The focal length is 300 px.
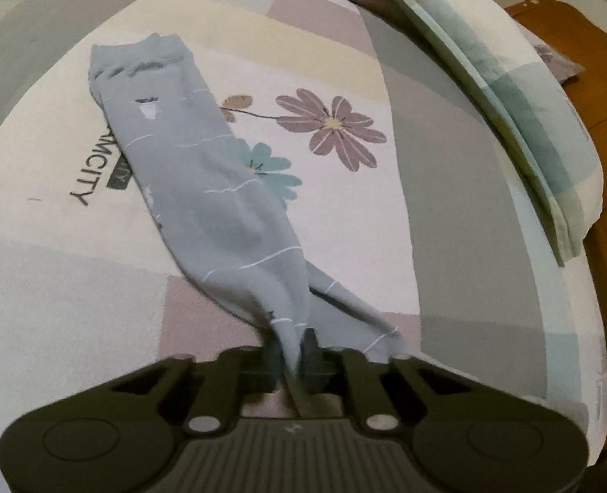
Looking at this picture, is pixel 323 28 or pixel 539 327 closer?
pixel 539 327

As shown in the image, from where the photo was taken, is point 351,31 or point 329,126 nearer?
point 329,126

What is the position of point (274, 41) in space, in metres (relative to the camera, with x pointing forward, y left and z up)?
(0.295, 0.032, 0.242)

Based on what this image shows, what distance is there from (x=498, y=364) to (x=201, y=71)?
39.3cm

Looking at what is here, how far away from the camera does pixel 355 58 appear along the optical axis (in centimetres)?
35.6

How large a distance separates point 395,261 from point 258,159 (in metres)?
0.13

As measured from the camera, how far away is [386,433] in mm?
56

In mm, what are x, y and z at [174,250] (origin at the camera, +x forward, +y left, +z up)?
(152, 69, -2)

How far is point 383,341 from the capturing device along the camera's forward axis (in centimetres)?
17.2

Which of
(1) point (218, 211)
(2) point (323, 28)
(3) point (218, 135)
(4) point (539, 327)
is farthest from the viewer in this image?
(2) point (323, 28)

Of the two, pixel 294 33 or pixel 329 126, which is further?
pixel 294 33

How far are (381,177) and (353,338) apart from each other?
0.15 metres

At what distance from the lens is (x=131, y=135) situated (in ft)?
0.53

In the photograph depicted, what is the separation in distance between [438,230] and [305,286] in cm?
17.6

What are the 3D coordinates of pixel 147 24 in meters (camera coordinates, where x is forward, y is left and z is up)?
(0.229, 0.165, 0.245)

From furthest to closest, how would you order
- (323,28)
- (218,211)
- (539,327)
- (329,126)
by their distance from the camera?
(323,28)
(539,327)
(329,126)
(218,211)

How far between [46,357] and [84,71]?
22.9 cm

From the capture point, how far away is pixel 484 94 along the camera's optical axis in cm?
43.5

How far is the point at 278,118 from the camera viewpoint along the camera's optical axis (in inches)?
9.39

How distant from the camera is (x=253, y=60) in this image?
0.26 metres

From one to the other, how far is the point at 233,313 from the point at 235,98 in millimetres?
179

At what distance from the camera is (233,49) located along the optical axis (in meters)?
0.26

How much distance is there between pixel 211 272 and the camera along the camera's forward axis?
5.73 inches
